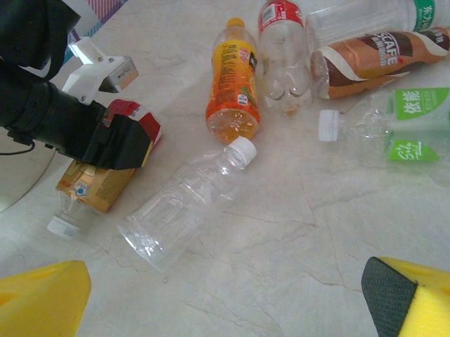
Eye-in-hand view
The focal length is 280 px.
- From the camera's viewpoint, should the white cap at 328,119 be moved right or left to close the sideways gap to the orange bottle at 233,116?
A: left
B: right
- A
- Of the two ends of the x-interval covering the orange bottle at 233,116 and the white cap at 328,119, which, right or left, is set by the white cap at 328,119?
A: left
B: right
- B
